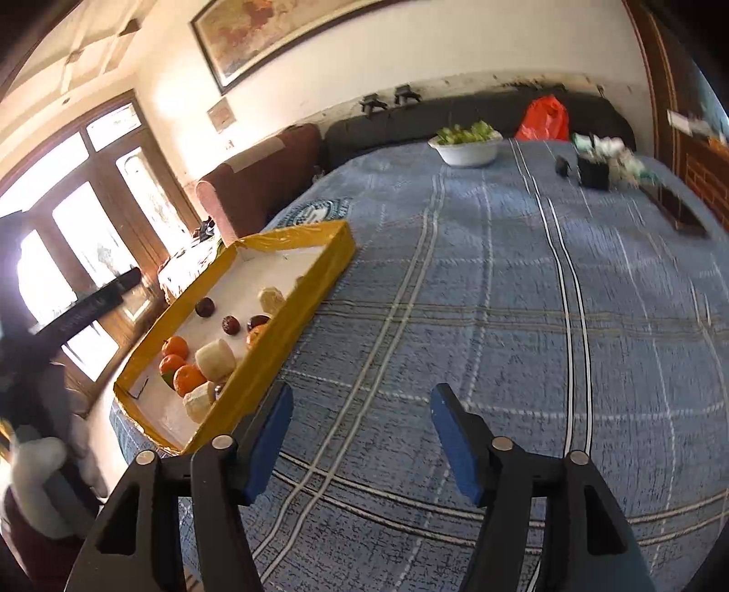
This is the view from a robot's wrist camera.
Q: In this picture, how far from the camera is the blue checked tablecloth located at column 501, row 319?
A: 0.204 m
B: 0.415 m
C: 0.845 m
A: A
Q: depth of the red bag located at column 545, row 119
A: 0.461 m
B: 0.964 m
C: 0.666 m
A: C
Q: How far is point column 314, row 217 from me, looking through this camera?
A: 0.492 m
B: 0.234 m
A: A
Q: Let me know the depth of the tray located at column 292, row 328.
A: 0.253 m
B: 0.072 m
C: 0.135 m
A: A
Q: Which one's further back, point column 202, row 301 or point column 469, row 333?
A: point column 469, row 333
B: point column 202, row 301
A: B
